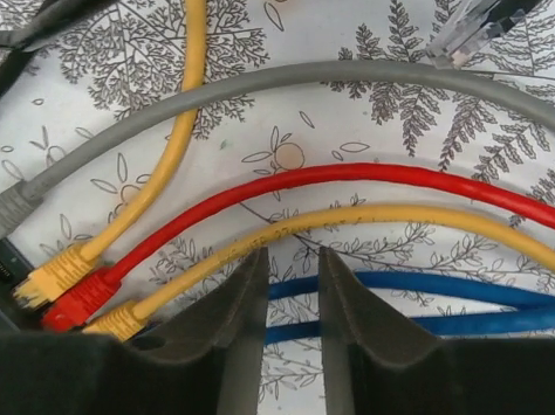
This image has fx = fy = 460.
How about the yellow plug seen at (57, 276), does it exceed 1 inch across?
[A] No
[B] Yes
A
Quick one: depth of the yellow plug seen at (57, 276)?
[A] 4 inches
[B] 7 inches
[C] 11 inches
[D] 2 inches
B
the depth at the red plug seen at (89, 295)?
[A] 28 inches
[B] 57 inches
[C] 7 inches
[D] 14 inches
C
